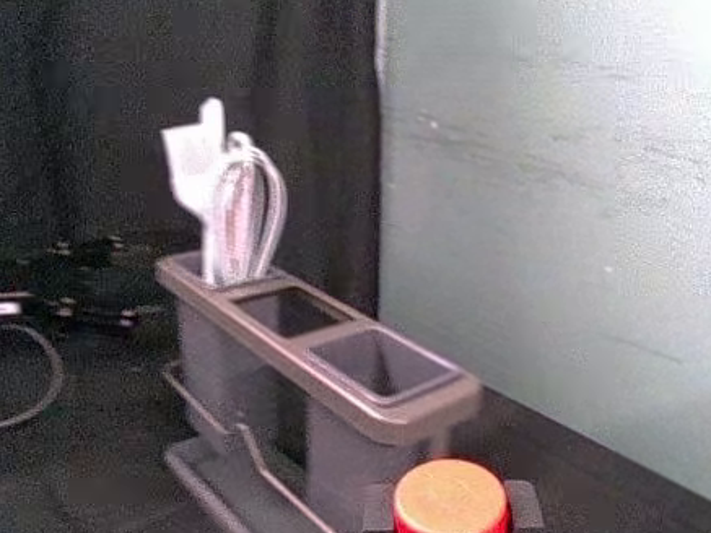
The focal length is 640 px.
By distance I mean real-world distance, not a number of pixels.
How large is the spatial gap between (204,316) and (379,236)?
2.414 ft

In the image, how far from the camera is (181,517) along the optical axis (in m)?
0.433

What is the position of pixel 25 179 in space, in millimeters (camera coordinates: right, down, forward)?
(-432, -114, 873)

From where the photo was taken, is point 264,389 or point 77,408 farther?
point 77,408

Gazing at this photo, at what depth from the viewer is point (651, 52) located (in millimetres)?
707

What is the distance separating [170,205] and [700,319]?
30.09 inches

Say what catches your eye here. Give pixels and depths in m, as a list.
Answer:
- red cap (451, 532): 0.131 m

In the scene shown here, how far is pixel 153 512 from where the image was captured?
17.18 inches

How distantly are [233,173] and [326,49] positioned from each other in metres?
0.678

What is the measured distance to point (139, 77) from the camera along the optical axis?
920mm

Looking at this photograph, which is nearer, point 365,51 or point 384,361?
point 384,361

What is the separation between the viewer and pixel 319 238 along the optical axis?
112.3cm

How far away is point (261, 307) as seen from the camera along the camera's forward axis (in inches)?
14.86

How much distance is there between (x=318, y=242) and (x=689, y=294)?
0.611 m

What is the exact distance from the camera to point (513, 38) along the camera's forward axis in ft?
2.760

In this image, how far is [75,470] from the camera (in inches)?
18.77

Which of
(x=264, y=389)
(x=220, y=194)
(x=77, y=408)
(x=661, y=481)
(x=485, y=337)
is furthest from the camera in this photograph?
(x=485, y=337)

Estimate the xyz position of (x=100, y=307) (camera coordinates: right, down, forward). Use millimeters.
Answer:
(-192, 32, 498)
